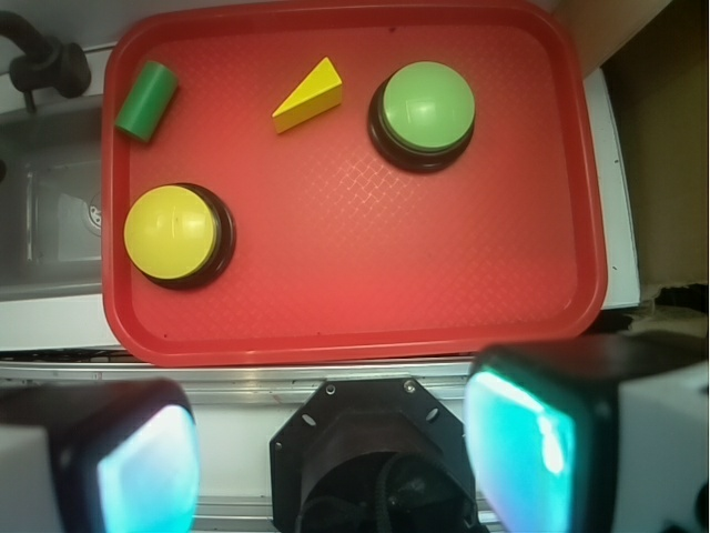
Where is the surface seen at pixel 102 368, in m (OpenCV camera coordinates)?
(-0.200, 0.082, 0.302)

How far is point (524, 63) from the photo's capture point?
1.021 feet

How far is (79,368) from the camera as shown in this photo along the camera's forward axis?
0.303 meters

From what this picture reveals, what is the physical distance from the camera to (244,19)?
0.294 metres

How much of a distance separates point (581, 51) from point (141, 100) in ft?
1.259

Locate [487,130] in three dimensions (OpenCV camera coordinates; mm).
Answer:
(128, -121, 306)

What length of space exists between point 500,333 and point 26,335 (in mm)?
407

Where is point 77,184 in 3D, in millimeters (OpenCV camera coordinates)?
(-230, -77, 309)

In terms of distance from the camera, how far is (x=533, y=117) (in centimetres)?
30.8

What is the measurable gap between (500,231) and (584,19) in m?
0.201

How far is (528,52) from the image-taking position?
12.28 inches

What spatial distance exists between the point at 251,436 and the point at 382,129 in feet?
0.889

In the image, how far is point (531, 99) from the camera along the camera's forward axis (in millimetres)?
309

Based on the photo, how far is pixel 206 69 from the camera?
0.998 ft

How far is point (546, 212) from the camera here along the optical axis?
304mm

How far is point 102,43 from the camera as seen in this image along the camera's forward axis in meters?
0.308

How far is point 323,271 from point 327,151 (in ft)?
0.326

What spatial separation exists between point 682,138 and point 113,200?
0.470 metres
